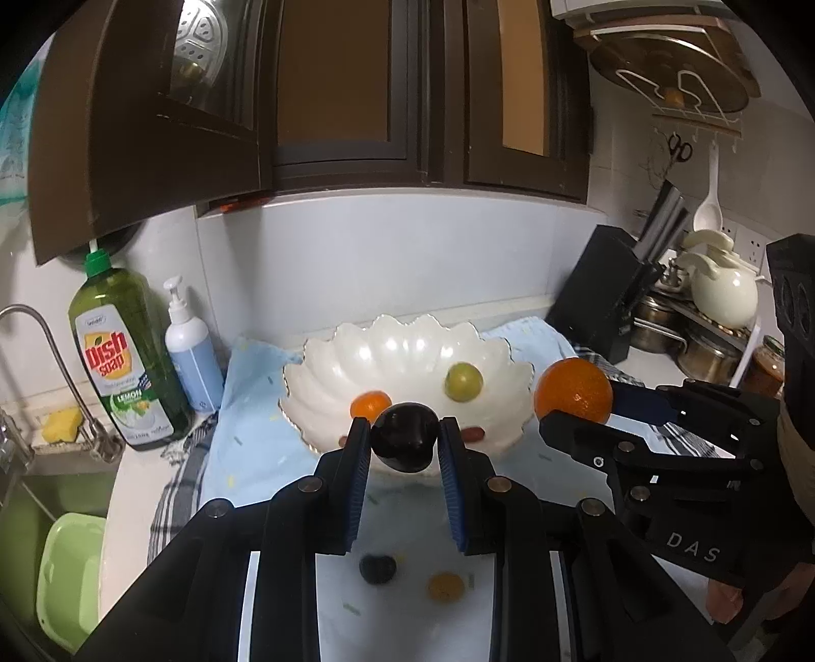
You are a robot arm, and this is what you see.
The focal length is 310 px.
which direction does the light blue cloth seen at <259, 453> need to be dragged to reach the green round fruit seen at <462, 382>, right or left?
right
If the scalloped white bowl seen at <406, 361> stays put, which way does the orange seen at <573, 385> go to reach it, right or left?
left
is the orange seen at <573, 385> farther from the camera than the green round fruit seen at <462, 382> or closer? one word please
closer
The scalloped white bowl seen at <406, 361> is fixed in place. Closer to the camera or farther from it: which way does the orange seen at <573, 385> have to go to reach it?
farther
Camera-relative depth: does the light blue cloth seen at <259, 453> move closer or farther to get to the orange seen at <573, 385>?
closer
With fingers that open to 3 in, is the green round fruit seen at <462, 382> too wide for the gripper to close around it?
no
